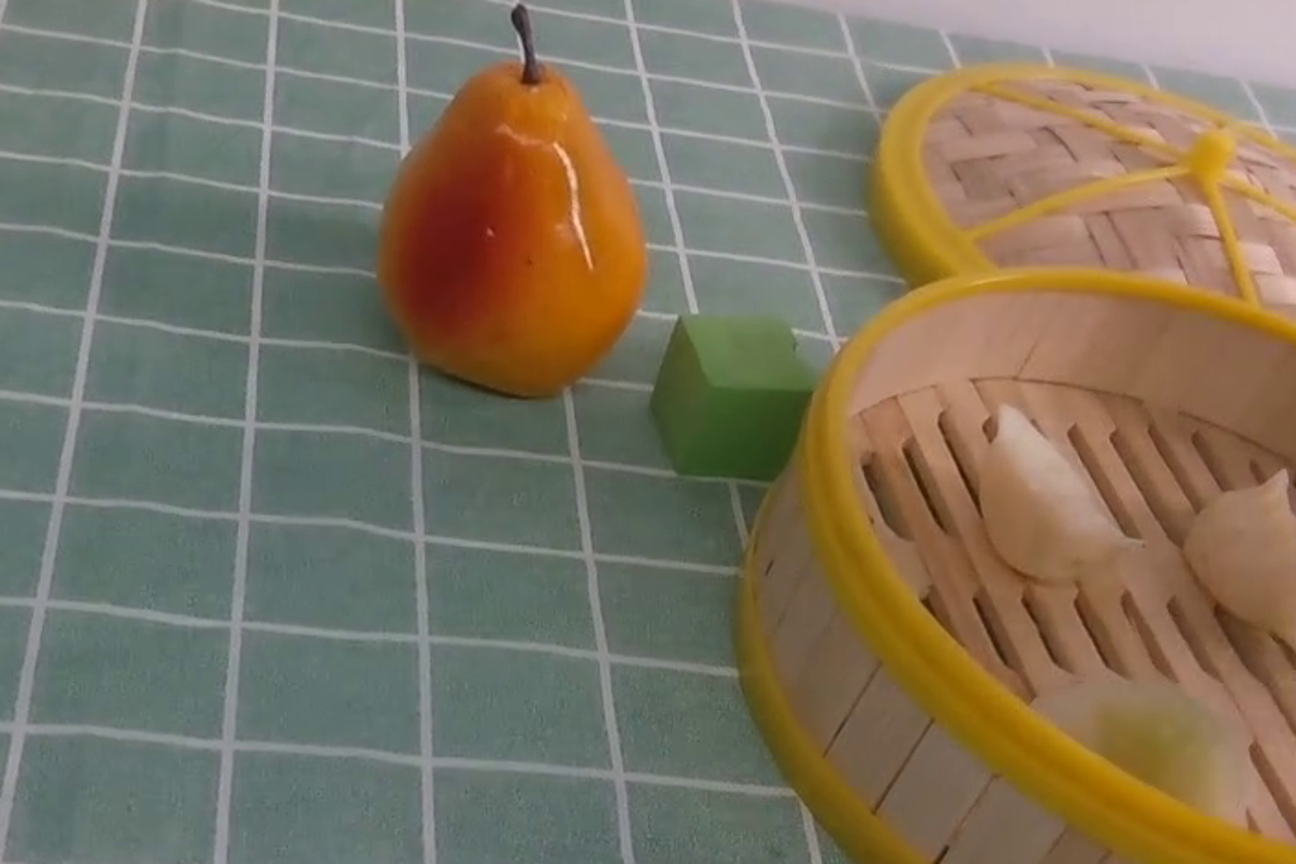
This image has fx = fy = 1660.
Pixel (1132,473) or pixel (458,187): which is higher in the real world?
Pixel (458,187)
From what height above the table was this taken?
30.4 centimetres
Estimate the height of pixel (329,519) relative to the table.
0.0 centimetres
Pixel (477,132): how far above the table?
7.5 centimetres
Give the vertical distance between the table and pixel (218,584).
0.0 centimetres
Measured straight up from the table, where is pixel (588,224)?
5.8 centimetres
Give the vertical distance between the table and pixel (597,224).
5.8 centimetres
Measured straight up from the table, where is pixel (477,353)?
2.0 centimetres
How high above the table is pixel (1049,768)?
6.0 centimetres
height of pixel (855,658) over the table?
4.5 centimetres
